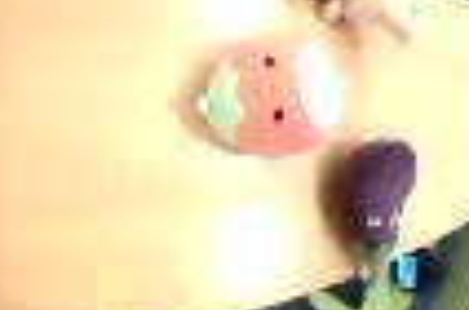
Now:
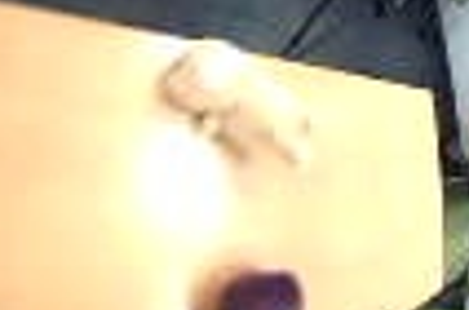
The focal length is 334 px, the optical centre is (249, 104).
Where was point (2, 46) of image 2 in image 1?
out of view
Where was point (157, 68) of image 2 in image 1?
out of view
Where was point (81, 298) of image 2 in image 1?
[231, 158]
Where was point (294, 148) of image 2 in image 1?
[407, 28]
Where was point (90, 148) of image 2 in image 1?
[237, 22]
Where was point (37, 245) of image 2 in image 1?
[194, 107]
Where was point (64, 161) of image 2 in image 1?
[216, 32]
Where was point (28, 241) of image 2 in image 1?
[186, 102]
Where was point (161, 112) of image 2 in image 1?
out of view
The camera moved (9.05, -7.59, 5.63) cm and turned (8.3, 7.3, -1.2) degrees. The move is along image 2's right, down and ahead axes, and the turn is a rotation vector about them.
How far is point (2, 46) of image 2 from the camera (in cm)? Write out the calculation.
Same point in image 1: out of view, so can't triangulate
Depth by eye ≈ 25.1 cm
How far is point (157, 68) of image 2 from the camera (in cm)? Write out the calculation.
Same point in image 1: out of view, so can't triangulate
Depth by eye ≈ 33.4 cm
